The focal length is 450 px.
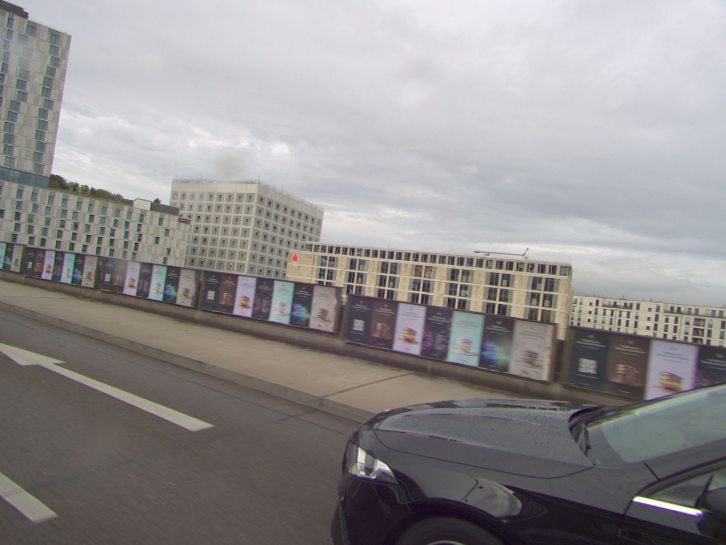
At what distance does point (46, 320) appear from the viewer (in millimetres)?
8726

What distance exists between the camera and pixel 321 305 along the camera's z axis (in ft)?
29.4

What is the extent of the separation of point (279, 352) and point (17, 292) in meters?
8.58

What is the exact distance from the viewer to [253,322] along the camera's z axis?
9.79 meters

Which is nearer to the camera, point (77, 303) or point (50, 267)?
point (77, 303)

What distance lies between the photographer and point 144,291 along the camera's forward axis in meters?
11.4

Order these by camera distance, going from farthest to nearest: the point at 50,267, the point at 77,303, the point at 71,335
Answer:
the point at 50,267, the point at 77,303, the point at 71,335

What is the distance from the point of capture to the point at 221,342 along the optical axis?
8.30 m

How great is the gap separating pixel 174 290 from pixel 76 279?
13.4ft

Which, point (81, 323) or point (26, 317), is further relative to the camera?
point (26, 317)

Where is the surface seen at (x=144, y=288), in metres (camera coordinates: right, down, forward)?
(-5.68, 0.40, 11.46)

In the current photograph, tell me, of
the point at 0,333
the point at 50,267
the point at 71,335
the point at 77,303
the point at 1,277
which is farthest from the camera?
the point at 1,277

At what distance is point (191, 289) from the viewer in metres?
10.7

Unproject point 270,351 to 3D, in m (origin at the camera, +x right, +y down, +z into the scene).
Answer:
(-1.74, 1.37, 8.10)

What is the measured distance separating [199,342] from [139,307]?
461 centimetres

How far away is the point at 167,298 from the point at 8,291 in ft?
14.9

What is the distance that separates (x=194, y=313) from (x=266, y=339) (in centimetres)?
237

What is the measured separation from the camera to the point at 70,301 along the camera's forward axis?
38.0 feet

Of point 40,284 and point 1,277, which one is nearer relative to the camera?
point 40,284

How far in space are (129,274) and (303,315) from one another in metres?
5.70

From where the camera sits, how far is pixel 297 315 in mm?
9206

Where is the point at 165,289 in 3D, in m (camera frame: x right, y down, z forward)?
(-4.99, 0.39, 11.09)

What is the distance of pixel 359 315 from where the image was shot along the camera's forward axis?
8537 millimetres
